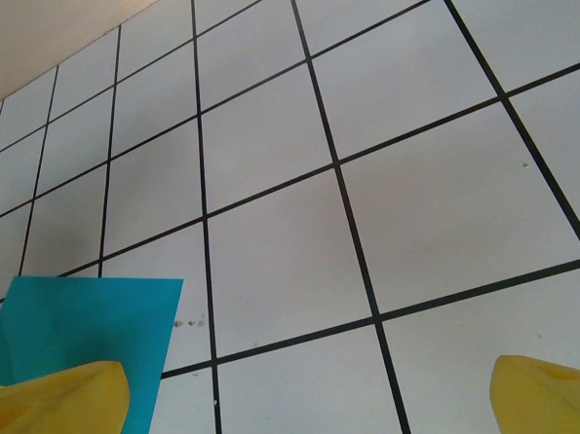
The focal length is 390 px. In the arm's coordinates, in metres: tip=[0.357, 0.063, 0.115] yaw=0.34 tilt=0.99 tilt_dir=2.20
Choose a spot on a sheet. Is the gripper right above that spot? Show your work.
Sheet: pixel (79, 326)
Where the gripper would land: (397, 402)
Offset right in the picture ≈ -0.225 m
Offset up in the picture ≈ 0.059 m
Picture right, in the arm's axes = (cos(yaw), sin(yaw)) = (cos(0.34), sin(0.34)) = (0.943, 0.333)
Picture up, in the arm's axes = (-sin(yaw), cos(yaw)) = (-0.333, 0.943)
Move = offset right · picture right + offset up · picture up = -0.225 · (0.943, 0.333) + 0.059 · (-0.333, 0.943) = (-0.232, -0.019) m
Goal = tip + move = (0.357, 0.063) + (-0.232, -0.019) = (0.125, 0.044) m
Distance to move = √((-0.232)² + (-0.019)²) = 0.233 m
Lined up (within 0.02 m)? 0.233 ≥ 0.02, so no
